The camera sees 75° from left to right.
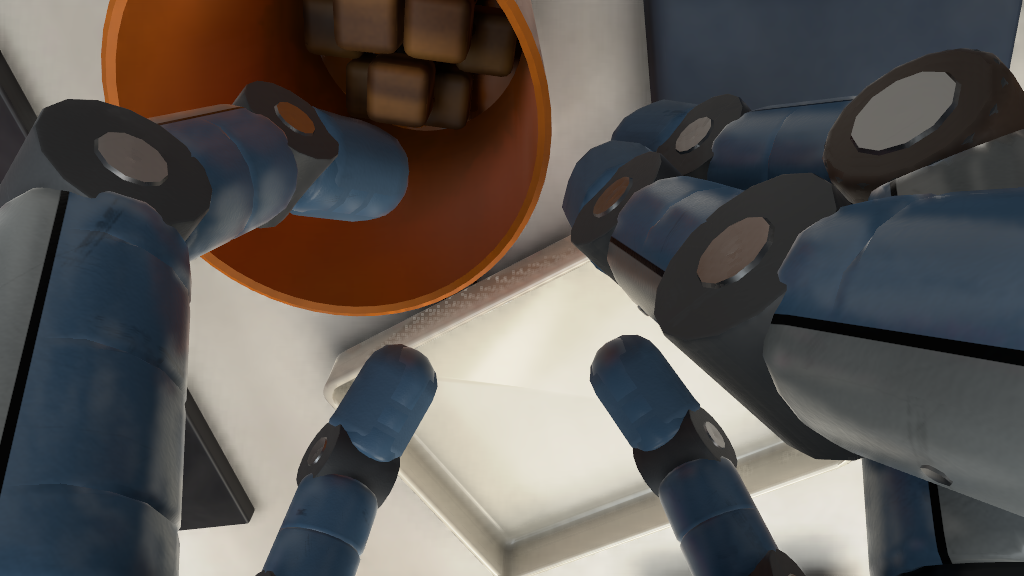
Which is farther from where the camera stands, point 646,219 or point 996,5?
point 996,5

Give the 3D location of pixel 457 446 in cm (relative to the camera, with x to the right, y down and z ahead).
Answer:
(-3.1, 9.1, 38.5)

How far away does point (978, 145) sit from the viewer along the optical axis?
0.240 feet

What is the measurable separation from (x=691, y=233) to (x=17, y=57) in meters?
0.32

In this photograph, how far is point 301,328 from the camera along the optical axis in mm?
351

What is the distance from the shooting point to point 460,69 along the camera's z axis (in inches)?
9.88

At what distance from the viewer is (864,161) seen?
0.08 m

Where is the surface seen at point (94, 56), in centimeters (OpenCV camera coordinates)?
(-17.6, -9.8, 28.2)

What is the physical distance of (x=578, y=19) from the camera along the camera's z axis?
0.879 feet

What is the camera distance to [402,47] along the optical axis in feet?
0.81

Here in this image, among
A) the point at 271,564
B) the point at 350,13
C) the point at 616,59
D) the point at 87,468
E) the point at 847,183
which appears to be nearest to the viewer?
the point at 87,468

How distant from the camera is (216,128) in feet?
0.34

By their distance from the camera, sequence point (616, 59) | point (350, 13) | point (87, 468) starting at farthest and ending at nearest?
point (616, 59), point (350, 13), point (87, 468)

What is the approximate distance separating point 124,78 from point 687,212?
0.13 m

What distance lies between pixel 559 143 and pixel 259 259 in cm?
15.7

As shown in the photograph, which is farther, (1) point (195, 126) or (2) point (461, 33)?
(2) point (461, 33)

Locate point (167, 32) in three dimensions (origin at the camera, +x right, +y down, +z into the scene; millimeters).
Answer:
(-83, -62, 161)

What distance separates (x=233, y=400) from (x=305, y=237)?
22.1 centimetres

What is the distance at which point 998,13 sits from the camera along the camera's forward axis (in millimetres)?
234

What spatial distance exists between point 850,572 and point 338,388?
0.35 meters

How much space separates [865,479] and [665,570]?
420 millimetres

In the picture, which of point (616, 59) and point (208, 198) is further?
point (616, 59)

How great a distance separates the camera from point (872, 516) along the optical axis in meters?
0.06
